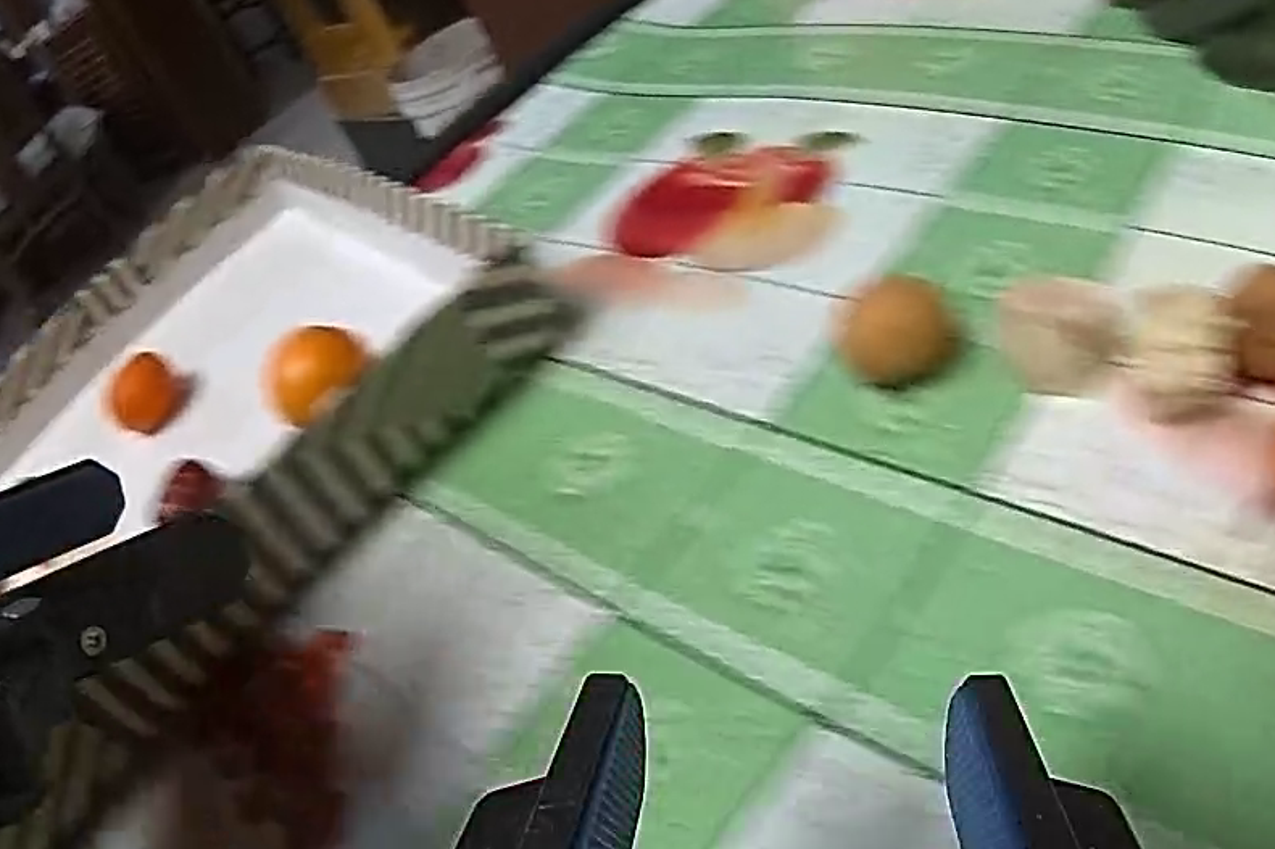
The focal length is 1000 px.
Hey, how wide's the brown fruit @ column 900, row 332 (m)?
0.028

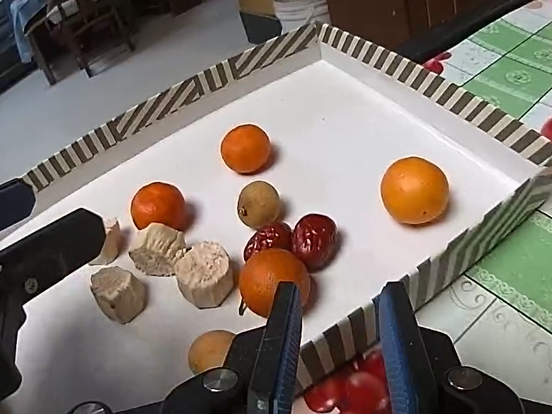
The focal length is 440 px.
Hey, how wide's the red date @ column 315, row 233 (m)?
0.021

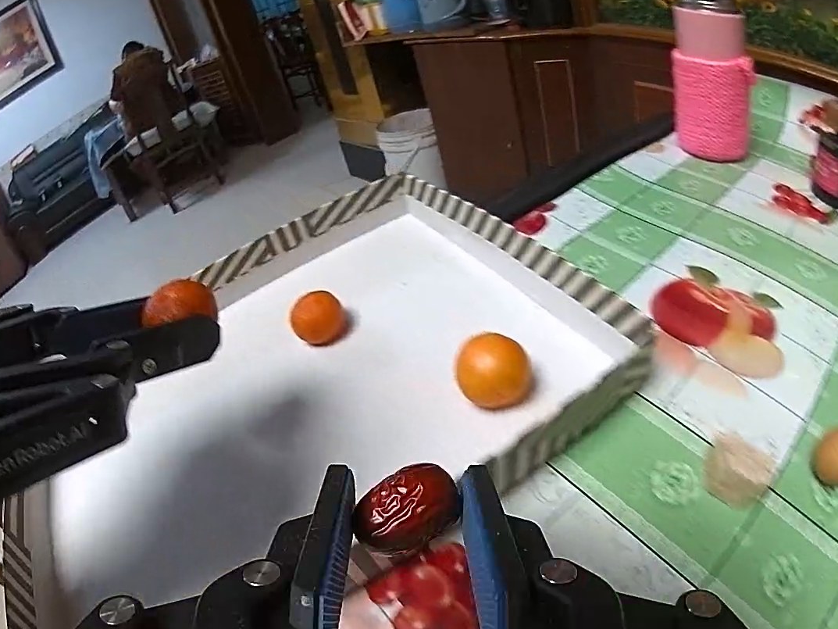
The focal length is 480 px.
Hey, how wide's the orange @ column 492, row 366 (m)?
0.033

